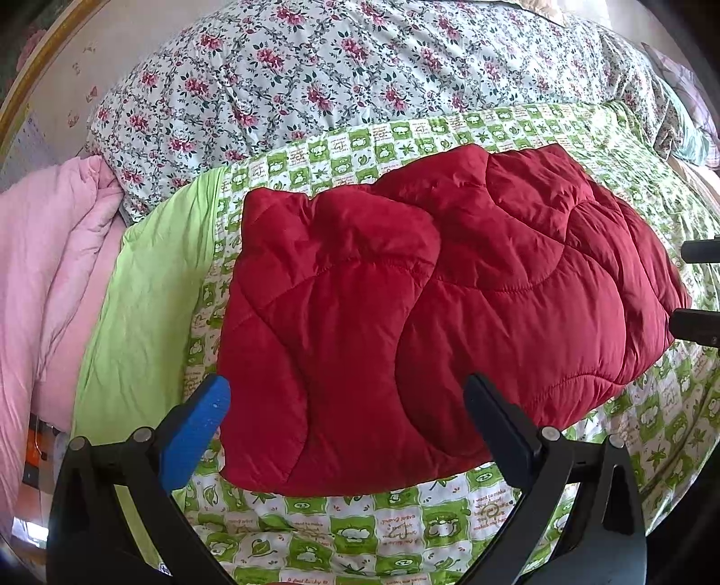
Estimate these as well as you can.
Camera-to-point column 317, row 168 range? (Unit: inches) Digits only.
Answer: 18.4
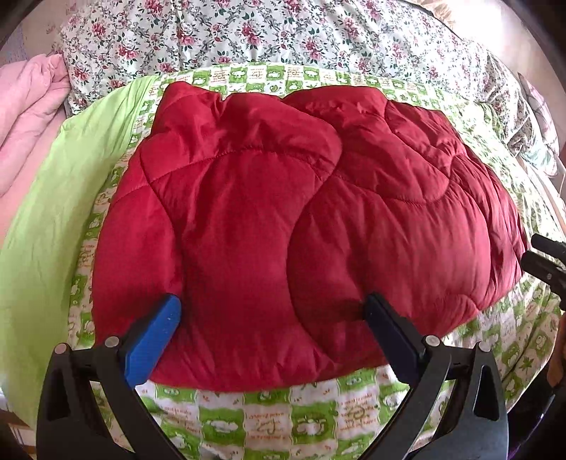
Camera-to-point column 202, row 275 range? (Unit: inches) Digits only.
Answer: 4.5
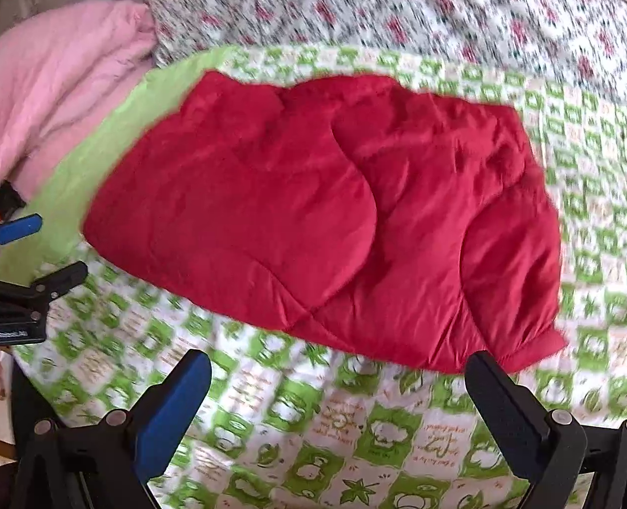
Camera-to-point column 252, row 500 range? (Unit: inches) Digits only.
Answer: 7.3
